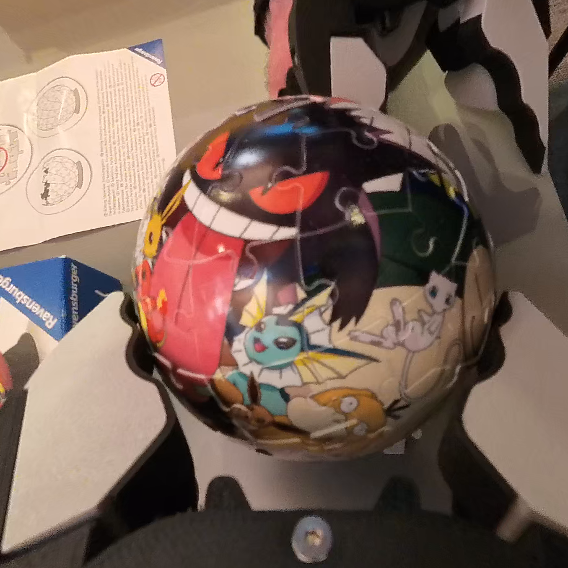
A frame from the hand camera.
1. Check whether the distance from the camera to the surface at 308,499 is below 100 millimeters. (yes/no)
No.
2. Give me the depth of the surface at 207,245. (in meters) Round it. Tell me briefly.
The estimated depth of the surface at 207,245 from the camera is 0.09 meters.
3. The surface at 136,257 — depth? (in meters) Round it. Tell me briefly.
The estimated depth of the surface at 136,257 from the camera is 0.11 meters.
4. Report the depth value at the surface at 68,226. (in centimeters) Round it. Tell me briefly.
The distance from the camera to the surface at 68,226 is 25 centimeters.
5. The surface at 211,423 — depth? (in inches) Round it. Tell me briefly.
The z-distance from the camera to the surface at 211,423 is 4 inches.
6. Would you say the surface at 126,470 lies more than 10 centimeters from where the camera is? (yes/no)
No.
